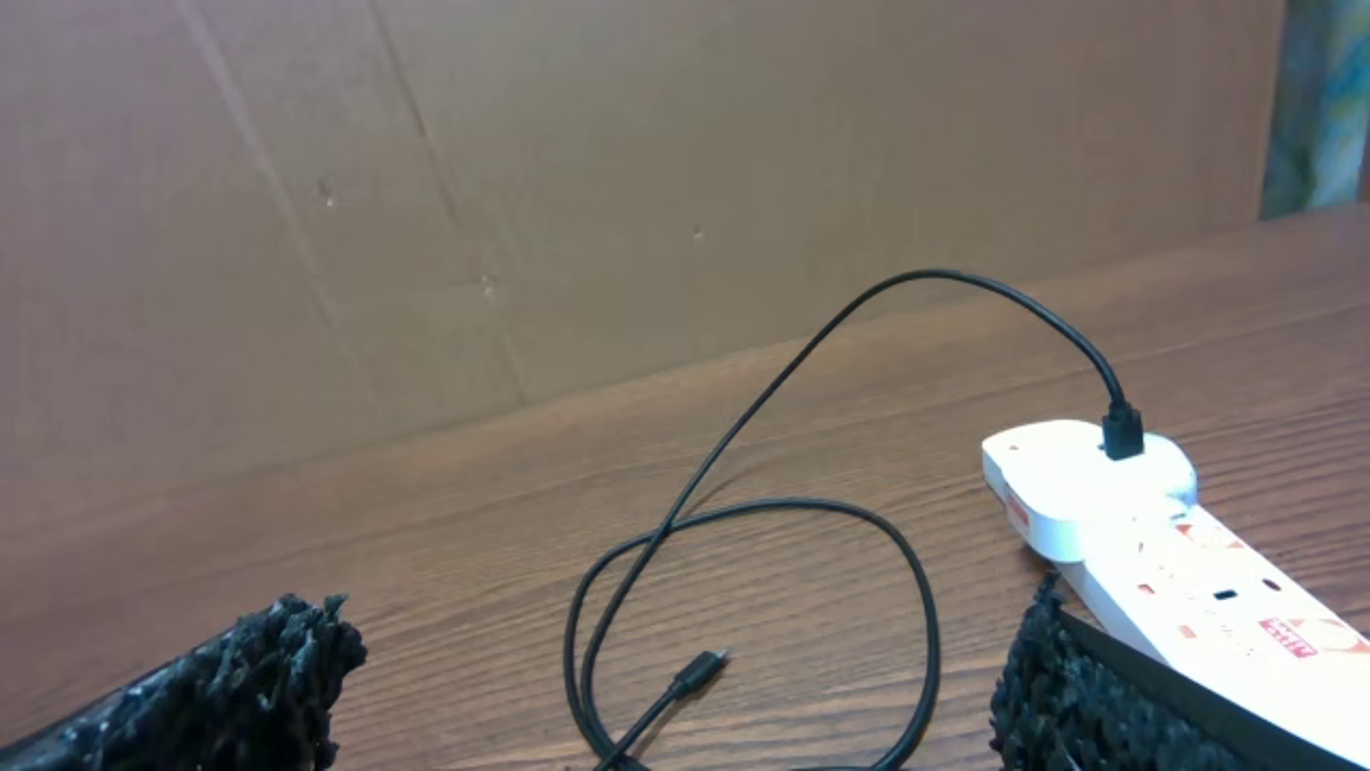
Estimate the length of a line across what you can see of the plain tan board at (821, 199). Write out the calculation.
Actual size ~ 68.3 cm
Opposite edges: (454, 199), (1257, 199)
Size in the image = 1257 - 454 = 803 px
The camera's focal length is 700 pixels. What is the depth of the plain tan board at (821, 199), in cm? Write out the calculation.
Distance = focal length * actual size / size in the image = 700 * 68.3 / 803 = 59.5 cm
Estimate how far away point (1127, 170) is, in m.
0.578
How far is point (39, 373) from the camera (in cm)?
64.1
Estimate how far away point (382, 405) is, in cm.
65.8
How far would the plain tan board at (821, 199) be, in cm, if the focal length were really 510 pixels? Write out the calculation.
Distance = focal length * actual size / size in the image = 510 * 68.3 / 803 = 43.4 cm
